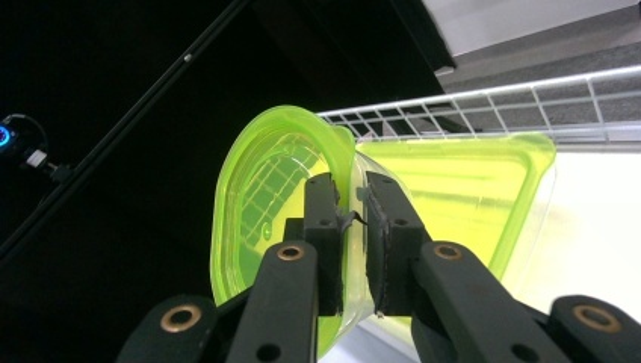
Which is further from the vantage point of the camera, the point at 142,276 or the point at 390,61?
the point at 390,61

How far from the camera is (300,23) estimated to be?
137.7 cm

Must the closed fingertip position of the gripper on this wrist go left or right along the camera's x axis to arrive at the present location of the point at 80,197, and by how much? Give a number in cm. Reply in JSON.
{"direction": "left", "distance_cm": 73.7}

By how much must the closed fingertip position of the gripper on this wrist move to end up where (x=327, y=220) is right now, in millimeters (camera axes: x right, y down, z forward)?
(-7, 4, -26)

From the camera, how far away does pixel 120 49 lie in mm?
1020

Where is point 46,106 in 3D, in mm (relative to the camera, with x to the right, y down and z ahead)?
(-781, -212, 930)

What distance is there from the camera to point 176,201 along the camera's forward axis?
3.861 feet

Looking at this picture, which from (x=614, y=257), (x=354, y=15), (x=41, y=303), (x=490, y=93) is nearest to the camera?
(x=614, y=257)

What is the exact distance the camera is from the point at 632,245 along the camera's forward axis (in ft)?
0.498

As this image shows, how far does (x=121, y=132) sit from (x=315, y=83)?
79.0 centimetres

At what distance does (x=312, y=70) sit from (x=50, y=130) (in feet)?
3.140

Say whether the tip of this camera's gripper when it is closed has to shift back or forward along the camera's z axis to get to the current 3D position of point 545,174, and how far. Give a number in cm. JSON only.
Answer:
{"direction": "forward", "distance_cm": 3.9}

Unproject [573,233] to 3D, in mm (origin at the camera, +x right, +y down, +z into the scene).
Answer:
(133, 28, 170)

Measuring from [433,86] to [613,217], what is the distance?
4.838 ft

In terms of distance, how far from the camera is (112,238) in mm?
1066

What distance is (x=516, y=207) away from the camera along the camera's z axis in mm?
148

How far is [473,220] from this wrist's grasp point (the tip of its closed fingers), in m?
0.094

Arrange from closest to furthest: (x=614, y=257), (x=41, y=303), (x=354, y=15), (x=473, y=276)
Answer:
1. (x=473, y=276)
2. (x=614, y=257)
3. (x=41, y=303)
4. (x=354, y=15)

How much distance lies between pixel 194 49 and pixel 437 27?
1.218 metres

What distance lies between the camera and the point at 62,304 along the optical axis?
3.283ft

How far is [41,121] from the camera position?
3.039 ft

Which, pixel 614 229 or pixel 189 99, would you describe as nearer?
pixel 614 229

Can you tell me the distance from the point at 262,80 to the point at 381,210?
4.303 feet

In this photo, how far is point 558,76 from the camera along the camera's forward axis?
52.02 inches

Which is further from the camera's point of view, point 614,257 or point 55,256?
point 55,256

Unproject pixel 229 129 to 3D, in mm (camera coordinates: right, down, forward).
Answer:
(-348, -198, 1259)

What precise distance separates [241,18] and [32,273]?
1.064 metres
